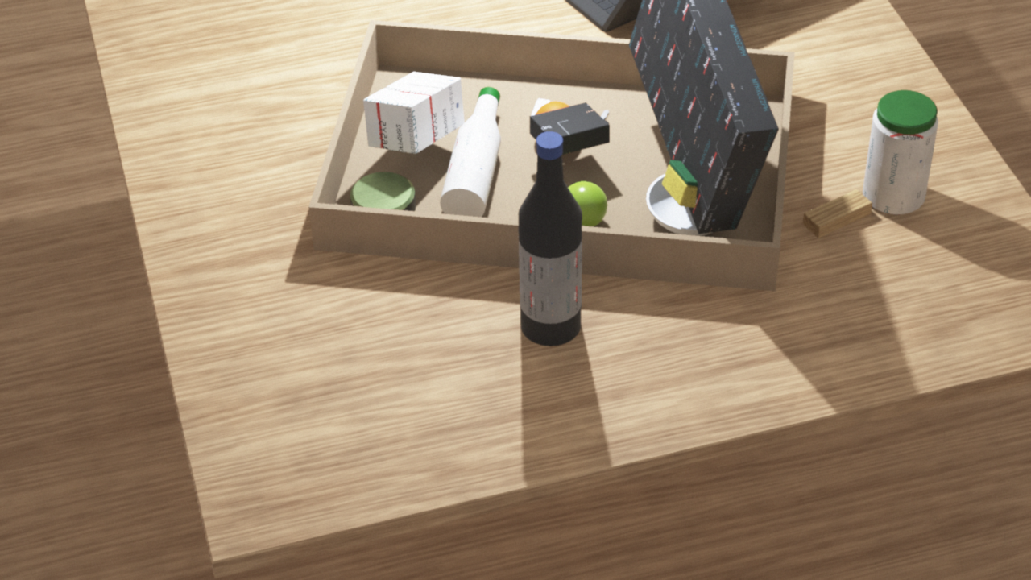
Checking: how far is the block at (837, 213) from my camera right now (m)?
approximately 2.57 m
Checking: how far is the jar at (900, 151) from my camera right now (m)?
approximately 2.51 m
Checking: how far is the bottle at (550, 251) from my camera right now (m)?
approximately 2.32 m
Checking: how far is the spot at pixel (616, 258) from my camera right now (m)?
approximately 2.50 m
